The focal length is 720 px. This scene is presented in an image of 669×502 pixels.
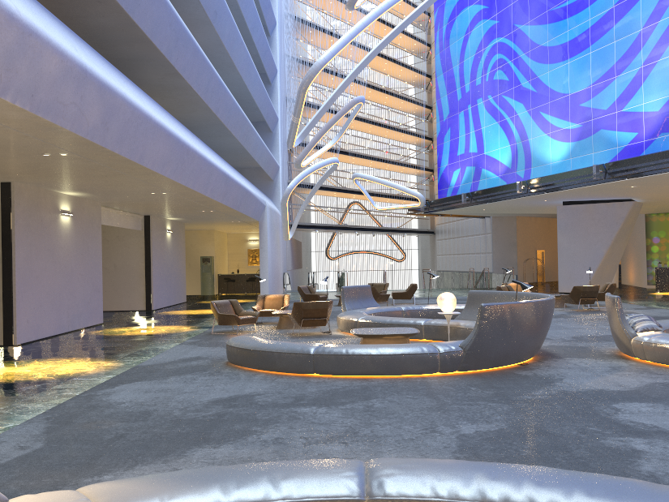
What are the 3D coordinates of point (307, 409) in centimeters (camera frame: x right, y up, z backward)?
(-29, -174, -784)

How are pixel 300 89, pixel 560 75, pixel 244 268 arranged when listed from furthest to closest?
pixel 244 268, pixel 560 75, pixel 300 89

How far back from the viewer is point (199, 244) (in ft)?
126

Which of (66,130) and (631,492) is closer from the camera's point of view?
(631,492)

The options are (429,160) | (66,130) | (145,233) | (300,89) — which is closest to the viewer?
(66,130)

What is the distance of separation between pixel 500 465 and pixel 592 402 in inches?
168

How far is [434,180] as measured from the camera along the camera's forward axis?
194 feet

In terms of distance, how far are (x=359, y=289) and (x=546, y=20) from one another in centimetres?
1774

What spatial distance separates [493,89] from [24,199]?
24.7 metres

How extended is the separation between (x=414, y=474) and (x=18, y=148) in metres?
9.13

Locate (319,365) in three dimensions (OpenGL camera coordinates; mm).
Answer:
(-216, -1595, -10012)

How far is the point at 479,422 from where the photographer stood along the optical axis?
707 cm

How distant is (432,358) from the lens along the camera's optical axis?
989 centimetres

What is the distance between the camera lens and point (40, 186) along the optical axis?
52.6 feet

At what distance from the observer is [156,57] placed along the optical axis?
17637 mm

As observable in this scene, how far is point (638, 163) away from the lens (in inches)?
895

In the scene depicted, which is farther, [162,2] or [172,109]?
[172,109]

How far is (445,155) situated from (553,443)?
34.4m

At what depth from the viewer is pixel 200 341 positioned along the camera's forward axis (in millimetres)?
15138

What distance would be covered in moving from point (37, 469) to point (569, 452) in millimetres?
4323

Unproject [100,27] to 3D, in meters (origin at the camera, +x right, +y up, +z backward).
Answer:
(-4.99, 4.78, -15.34)

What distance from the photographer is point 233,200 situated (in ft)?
77.0

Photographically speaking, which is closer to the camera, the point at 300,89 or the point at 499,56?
the point at 300,89
